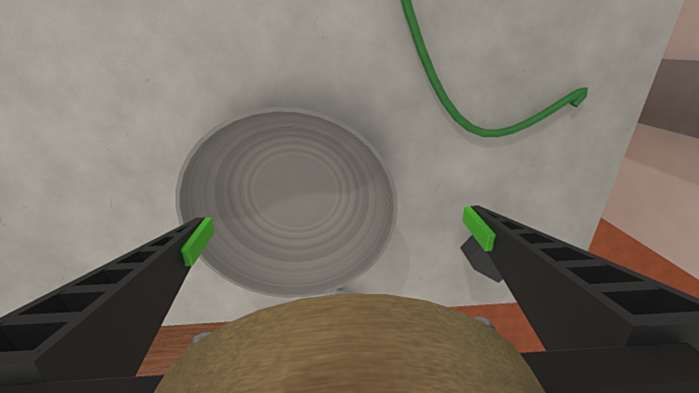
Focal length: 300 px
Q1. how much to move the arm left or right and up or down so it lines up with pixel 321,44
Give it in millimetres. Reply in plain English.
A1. 10 millimetres left and 60 millimetres up, roughly.

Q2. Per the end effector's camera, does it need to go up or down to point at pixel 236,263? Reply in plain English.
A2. Shift down, then it points at pixel 236,263.

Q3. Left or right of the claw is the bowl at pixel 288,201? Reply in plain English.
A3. The bowl? left.

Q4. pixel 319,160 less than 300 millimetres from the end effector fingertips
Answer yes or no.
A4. Yes

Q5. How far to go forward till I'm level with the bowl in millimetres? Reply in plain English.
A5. Something like 154 millimetres.

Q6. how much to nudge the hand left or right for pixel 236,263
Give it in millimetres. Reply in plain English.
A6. That's 90 millimetres left.

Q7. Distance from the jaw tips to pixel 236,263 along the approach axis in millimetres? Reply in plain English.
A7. About 126 millimetres, forward only.

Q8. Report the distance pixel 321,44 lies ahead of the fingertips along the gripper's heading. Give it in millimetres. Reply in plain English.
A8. About 155 millimetres.

